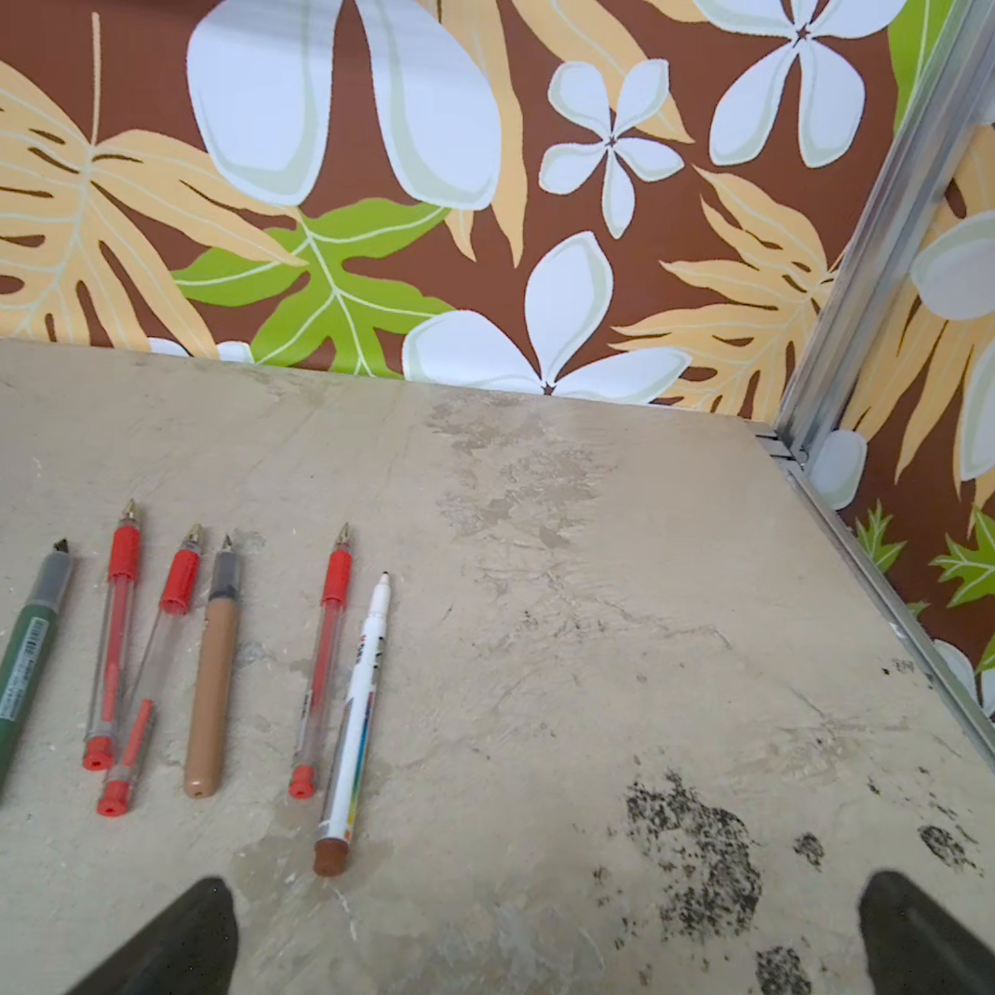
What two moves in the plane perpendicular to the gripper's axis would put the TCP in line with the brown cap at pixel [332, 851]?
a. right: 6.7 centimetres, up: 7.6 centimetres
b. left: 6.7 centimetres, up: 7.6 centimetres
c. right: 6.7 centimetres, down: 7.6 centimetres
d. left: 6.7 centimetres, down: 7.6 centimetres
d. left: 6.7 centimetres, down: 7.6 centimetres
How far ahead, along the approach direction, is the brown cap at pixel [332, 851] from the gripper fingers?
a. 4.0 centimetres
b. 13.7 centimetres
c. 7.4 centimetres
c. 7.4 centimetres
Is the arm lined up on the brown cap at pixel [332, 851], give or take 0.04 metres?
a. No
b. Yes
a. No
